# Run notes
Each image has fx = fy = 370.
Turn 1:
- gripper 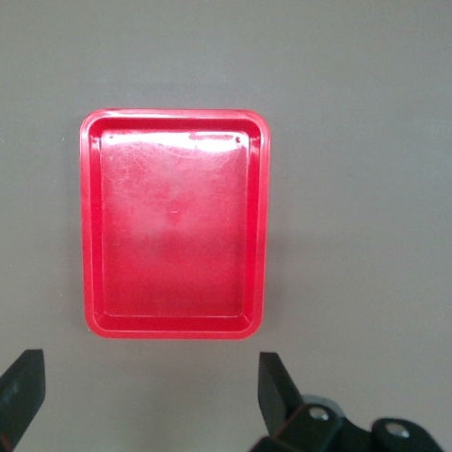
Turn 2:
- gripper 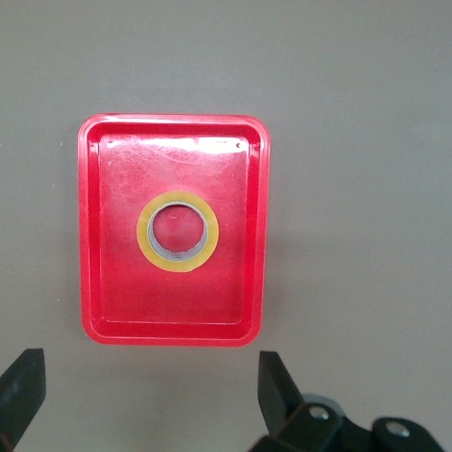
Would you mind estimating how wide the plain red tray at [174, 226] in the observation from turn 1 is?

0.264 m.

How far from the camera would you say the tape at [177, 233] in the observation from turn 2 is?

0.547 m.

